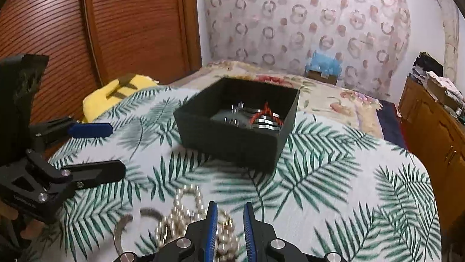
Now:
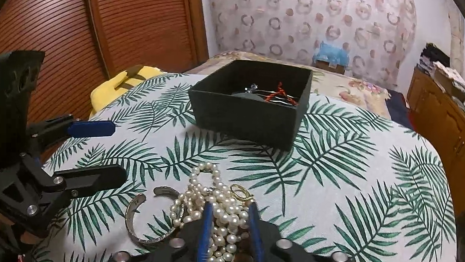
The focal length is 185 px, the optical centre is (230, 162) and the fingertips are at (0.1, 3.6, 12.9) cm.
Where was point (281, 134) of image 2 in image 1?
[264, 157]
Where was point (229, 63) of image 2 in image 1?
[216, 81]
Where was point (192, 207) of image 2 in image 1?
[175, 230]
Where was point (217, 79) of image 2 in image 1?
[203, 98]
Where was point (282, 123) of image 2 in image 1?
[263, 148]
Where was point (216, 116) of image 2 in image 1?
[201, 138]
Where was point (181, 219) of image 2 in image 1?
[165, 241]
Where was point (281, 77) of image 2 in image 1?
[267, 97]
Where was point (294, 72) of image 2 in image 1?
[281, 92]
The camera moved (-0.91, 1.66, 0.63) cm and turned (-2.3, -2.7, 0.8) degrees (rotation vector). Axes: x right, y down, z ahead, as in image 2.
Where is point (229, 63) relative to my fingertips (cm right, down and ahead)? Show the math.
Match in image 1: (216, 81)
Lens distortion: too large to triangulate
Depth by eye ≈ 25.8 cm
Right of the camera ≈ -0.2 cm
Down from the camera ≈ -15.3 cm
Offset = (right, down, depth) - fingertips = (-0.2, -15.3, 25.8) - (0.1, 3.6, 12.9) = (-0.3, -18.9, 12.9) cm
Would the fingertips close on that exact spot? no
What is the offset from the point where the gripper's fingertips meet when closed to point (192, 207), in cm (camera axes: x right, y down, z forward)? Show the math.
Match in image 1: (175, 230)
Lens distortion: too large to triangulate
Depth by eye ≈ 14.4 cm
Right of the camera ≈ -3.1 cm
Down from the camera ≈ 3.6 cm
Offset = (right, down, depth) - fingertips = (-3.1, 3.6, 14.4) - (0.1, 3.6, 12.9) = (-3.2, 0.0, 1.5) cm
Would the fingertips close on that exact spot? maybe
